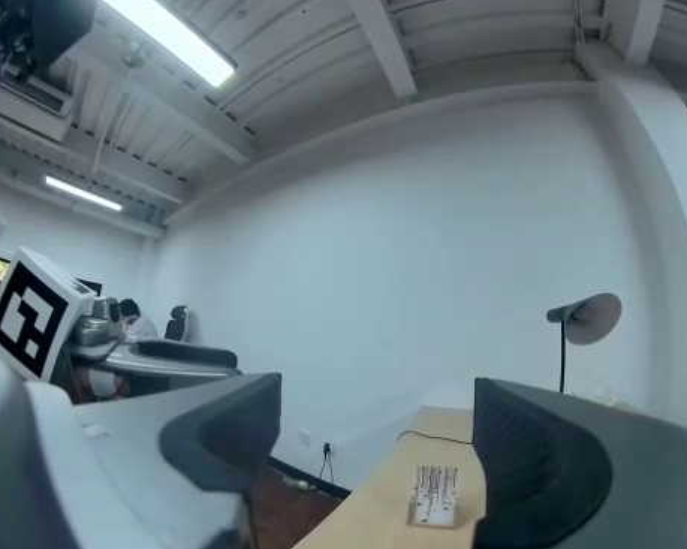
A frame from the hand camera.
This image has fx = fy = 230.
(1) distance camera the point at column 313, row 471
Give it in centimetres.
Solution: 126.4 cm
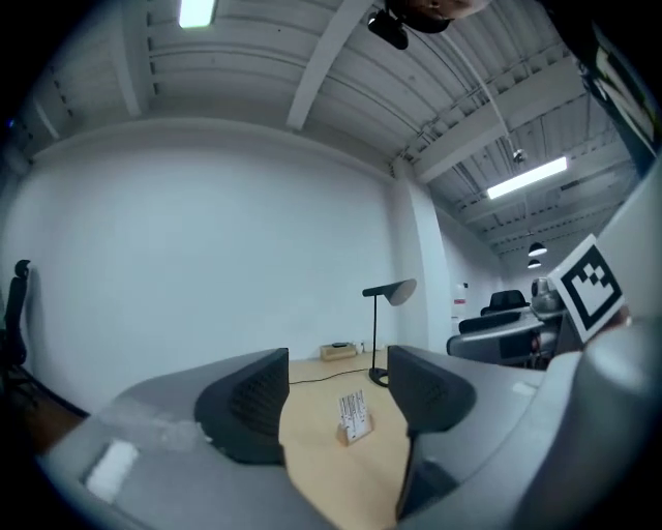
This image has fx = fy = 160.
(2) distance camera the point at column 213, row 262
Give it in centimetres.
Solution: 84.0 cm
